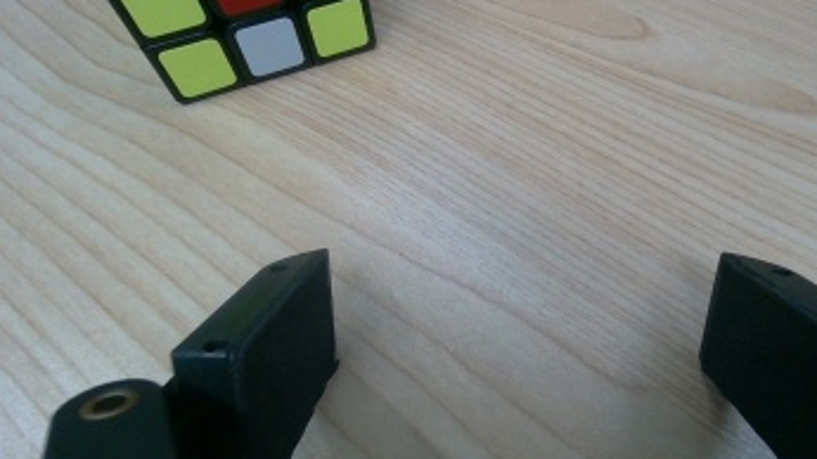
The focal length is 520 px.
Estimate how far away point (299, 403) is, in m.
0.074
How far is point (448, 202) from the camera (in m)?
0.120
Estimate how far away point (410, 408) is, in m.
0.098
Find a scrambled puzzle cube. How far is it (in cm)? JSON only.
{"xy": [226, 31], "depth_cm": 12.2}
